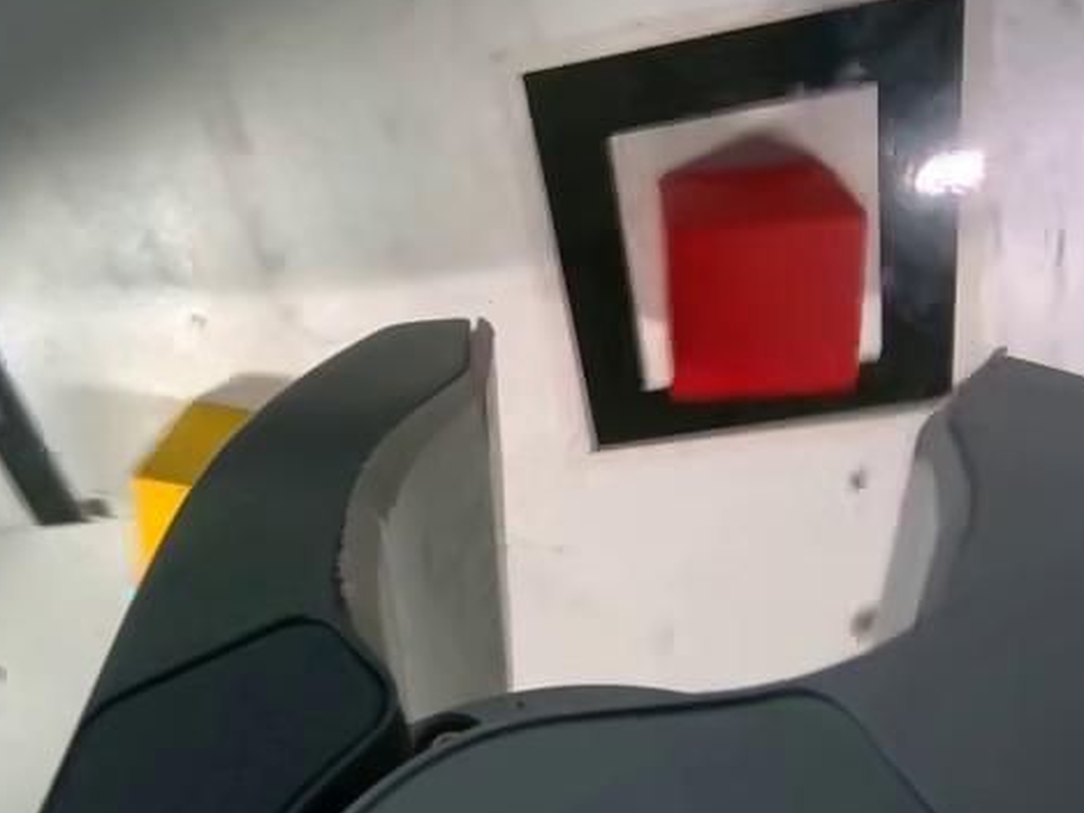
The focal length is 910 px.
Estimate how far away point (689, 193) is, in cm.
20.8
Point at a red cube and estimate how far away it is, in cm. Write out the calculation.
Pixel: (763, 242)
Opposite edges: (667, 284), (862, 275)
Span in the image = √((862 − 667)² + (284 − 275)²) = 195 px
True span ≈ 3.9 cm
Distance from the camera = focal length × true span / span in the image = 910 × 3.9 / 195 = 18.2 cm
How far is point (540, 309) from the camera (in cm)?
24.2
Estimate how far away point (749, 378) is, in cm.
19.8
